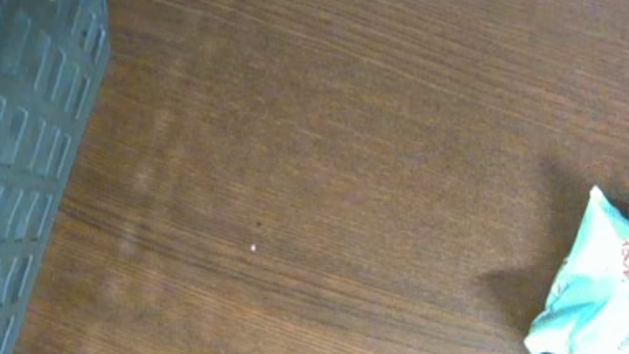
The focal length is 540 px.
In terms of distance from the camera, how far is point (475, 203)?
0.358 m

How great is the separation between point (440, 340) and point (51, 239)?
26.4 centimetres

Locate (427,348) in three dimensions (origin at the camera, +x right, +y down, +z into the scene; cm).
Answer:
(7.1, 10.9, 34.3)

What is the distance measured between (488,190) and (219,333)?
0.198 meters

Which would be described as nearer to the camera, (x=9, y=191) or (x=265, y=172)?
(x=9, y=191)

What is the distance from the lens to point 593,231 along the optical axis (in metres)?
0.336

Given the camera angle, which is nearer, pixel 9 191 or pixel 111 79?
pixel 9 191

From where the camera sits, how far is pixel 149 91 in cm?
36.2

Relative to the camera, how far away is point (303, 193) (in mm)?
355

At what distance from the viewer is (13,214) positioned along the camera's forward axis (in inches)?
10.95

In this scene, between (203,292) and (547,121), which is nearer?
(203,292)

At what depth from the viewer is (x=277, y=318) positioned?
342mm

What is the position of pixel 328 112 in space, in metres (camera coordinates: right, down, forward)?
(0.008, -0.043, 0.364)

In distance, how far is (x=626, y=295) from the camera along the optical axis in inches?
12.46

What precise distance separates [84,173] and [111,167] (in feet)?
0.061

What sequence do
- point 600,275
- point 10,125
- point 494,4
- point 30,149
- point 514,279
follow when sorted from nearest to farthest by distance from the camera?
point 10,125, point 30,149, point 600,275, point 514,279, point 494,4

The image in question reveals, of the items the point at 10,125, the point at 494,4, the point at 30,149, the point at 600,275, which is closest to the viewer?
the point at 10,125

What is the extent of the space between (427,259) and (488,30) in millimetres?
161

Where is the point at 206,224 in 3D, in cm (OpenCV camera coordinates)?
(-7.2, 3.2, 35.0)

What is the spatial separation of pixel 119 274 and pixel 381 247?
173mm

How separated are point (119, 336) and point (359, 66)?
0.241 metres

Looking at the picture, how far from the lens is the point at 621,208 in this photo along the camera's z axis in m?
0.361

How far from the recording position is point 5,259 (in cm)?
28.1
